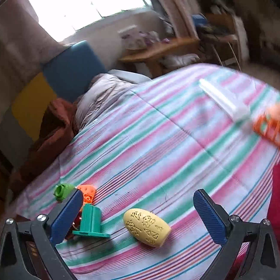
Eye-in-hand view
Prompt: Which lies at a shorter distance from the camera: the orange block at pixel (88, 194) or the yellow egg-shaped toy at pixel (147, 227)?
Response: the yellow egg-shaped toy

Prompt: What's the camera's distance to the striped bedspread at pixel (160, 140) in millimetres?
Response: 267 millimeters

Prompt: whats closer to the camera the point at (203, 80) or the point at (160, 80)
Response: the point at (203, 80)

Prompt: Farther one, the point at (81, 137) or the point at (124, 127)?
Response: the point at (81, 137)

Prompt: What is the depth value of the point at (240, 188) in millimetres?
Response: 143 millimeters

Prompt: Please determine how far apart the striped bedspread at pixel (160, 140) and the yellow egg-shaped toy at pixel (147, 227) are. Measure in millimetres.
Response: 169 millimeters

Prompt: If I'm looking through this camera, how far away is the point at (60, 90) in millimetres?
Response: 740 millimeters

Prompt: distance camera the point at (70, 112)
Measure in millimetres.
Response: 548 millimeters

